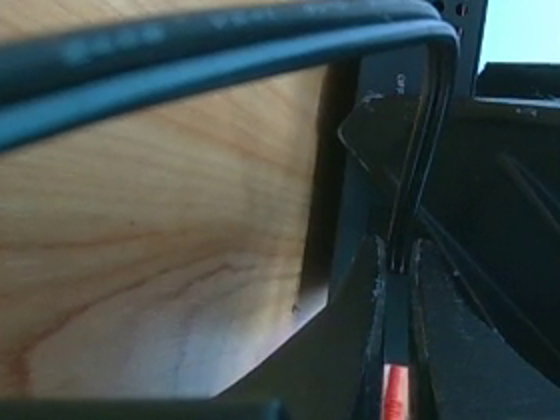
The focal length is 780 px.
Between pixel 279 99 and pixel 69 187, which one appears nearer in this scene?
pixel 69 187

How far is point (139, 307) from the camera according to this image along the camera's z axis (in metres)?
0.103

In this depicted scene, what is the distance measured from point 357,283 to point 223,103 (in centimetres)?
3.5

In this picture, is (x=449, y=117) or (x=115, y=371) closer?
(x=115, y=371)

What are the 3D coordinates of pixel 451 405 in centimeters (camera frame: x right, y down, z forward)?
(1.7, 1.9, 7.7)

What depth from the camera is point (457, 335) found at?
98mm

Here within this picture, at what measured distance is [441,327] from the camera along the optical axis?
0.101m

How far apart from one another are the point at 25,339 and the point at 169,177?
31 millimetres

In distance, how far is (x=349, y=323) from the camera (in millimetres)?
105

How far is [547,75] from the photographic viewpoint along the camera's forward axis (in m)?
0.210

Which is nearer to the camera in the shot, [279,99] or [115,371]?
[115,371]

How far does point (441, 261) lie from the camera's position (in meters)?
0.135

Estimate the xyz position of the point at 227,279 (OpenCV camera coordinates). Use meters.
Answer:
(-0.008, 0.011, 0.134)

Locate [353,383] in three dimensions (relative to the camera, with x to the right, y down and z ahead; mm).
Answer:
(8, 18, 84)

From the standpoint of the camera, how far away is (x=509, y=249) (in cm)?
14.3

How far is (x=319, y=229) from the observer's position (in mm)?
193

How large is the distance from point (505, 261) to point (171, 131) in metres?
0.072

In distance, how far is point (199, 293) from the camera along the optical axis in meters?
0.123

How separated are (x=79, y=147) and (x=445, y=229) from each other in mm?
85

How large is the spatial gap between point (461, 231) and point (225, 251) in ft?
0.154

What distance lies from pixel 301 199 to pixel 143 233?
0.241 feet
